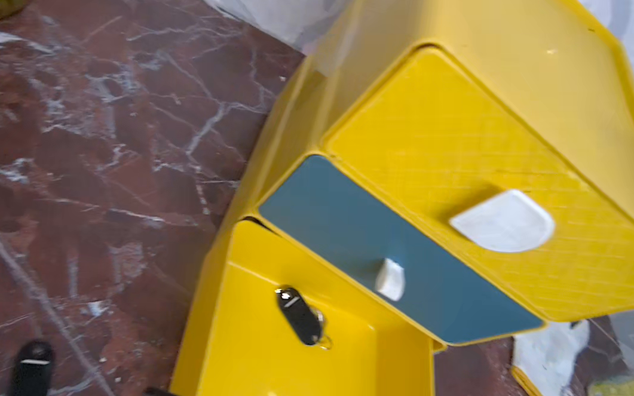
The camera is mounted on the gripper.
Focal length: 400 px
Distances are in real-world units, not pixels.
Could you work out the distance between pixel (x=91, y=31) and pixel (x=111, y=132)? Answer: Pixel (x=111, y=132) lies at a distance from pixel (x=91, y=31) of about 0.105 m.
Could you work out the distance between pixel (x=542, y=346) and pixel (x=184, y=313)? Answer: Pixel (x=184, y=313) lies at a distance from pixel (x=542, y=346) of about 0.459 m.
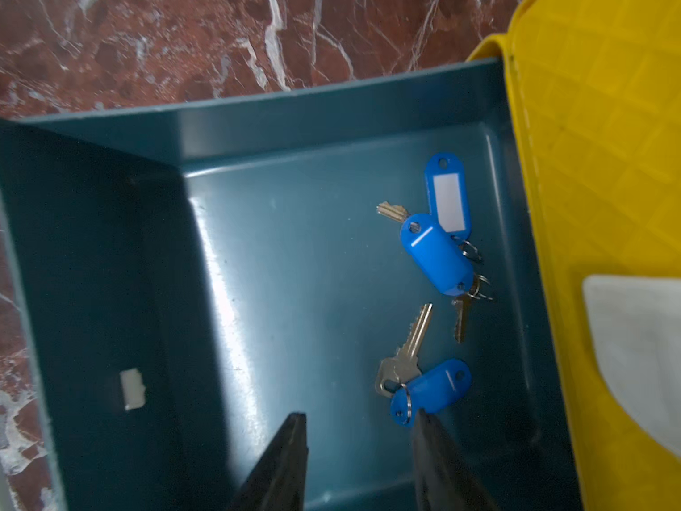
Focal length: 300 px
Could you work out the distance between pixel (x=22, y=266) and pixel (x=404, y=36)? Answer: Pixel (x=404, y=36) lies at a distance from pixel (x=22, y=266) of about 0.279 m.
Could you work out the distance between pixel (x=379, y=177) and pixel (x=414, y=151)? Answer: Pixel (x=414, y=151) lies at a distance from pixel (x=379, y=177) of about 0.024 m.
